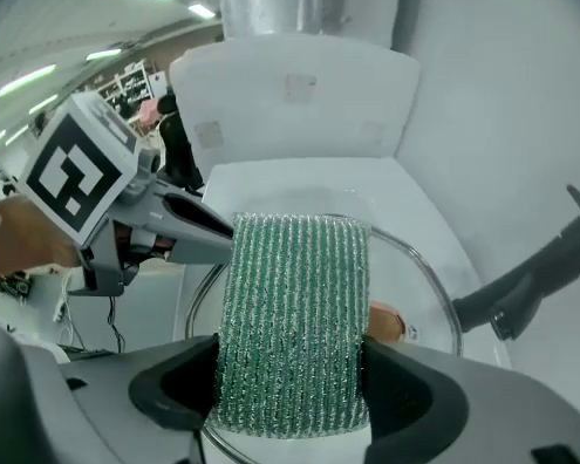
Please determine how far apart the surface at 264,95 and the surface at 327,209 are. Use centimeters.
roughly 25.7 cm
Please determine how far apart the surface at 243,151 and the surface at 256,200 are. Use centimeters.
roughly 17.1 cm
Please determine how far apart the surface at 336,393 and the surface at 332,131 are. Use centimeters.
roughly 43.4 cm
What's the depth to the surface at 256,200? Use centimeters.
The depth is 29.4 cm.
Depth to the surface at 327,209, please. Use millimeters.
It's roughly 286 mm from the lens.
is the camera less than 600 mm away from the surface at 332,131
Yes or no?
Yes.
